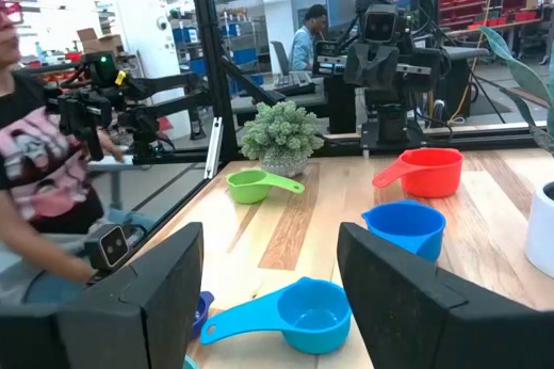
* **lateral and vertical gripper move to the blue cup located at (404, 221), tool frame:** 17.8 cm to the right, then 12.7 cm down.
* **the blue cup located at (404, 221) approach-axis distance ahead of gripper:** 25.6 cm.
